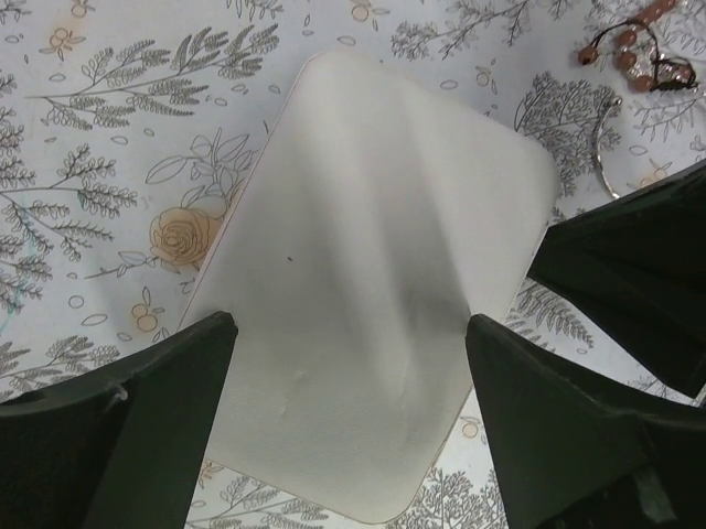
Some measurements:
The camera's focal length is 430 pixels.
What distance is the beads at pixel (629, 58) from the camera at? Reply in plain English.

The camera sees the beads at pixel (629, 58) at a depth of 20.1 cm.

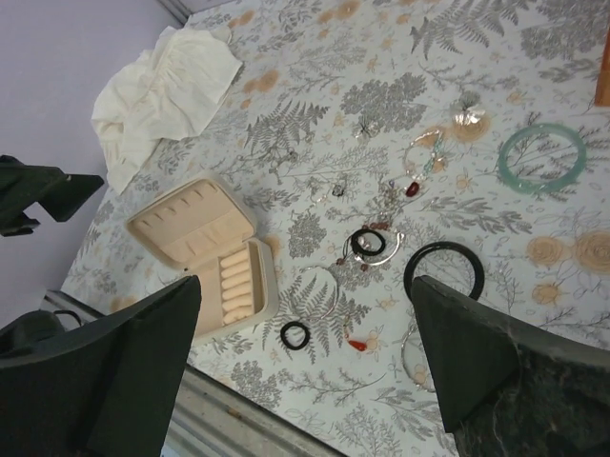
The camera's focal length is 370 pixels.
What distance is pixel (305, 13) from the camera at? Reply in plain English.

The camera sees pixel (305, 13) at a depth of 65.3 cm.

